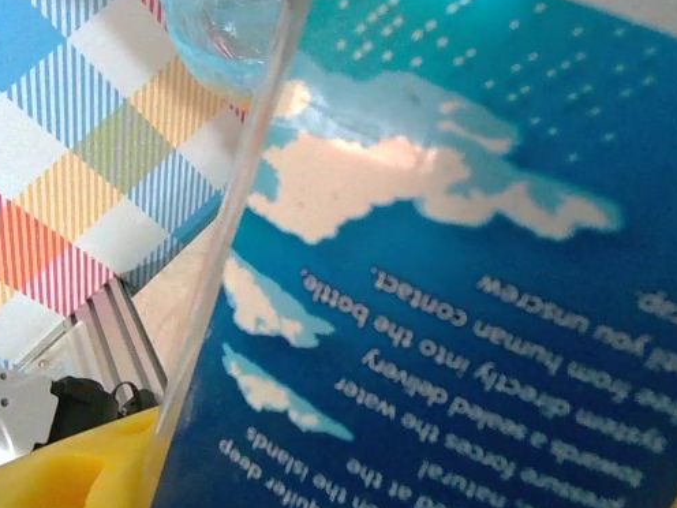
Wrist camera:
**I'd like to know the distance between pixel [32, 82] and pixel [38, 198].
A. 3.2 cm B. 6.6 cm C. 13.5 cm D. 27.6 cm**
C

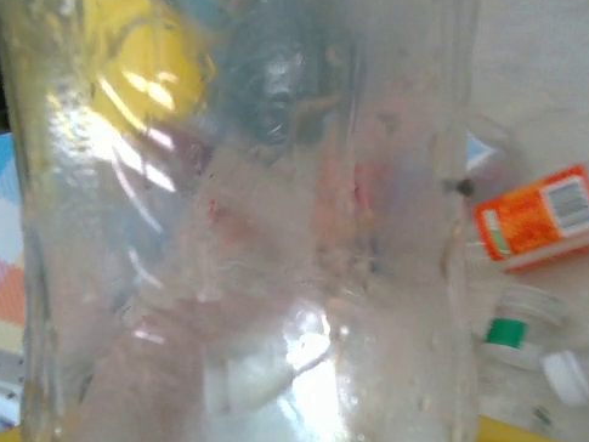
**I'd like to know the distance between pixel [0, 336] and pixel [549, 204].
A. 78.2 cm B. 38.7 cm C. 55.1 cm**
A

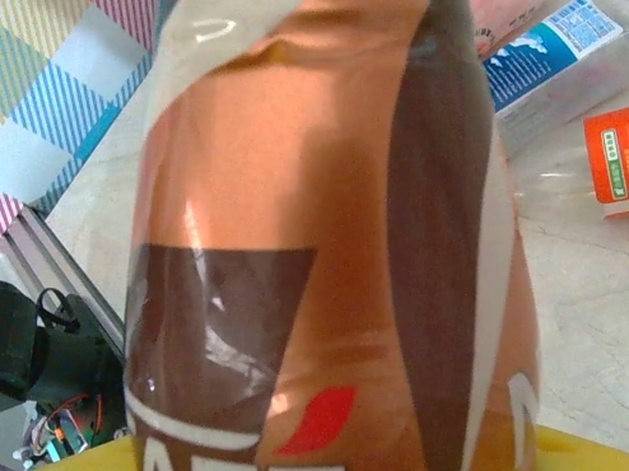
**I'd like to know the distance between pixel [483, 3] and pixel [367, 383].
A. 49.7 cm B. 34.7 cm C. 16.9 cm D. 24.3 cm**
B

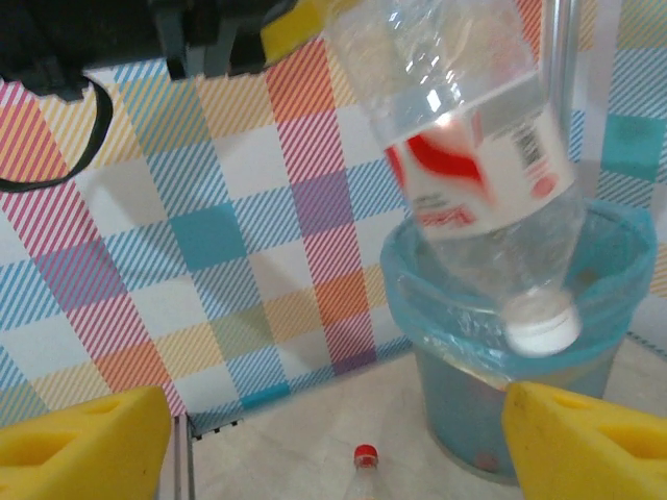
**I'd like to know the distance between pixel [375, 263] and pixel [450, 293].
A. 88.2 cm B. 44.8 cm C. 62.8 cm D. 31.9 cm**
D

